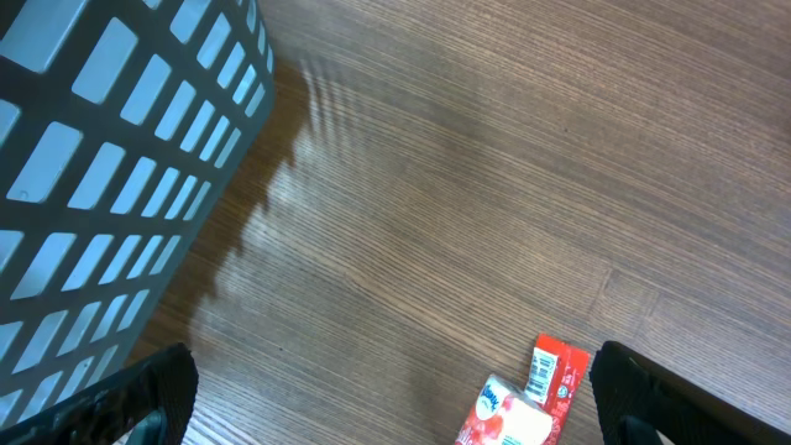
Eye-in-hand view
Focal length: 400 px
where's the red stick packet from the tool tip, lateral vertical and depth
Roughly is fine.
Roughly 11 cm to the right, 13 cm down and 13 cm forward.
